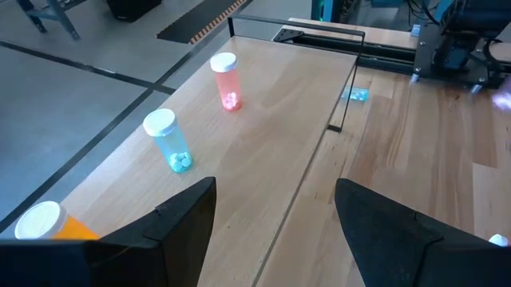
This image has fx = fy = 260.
**Tell me the up/down offset of the white cap at (222,62) relative to the end effector's line of sight in the wrist image. Use cm. Answer in JSON. Use signs: + is up.**
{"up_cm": 4.5}

**How far must I push the gripper forward so the fingertips line up with the white cap at (222,62)? Use cm. Answer in JSON.**
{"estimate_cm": 17.7}

**How much left-right adjustment before the fingers are lined up with the white cap at (222,62)? Use cm. Answer in JSON. Count right as positive.**
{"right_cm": -4.6}

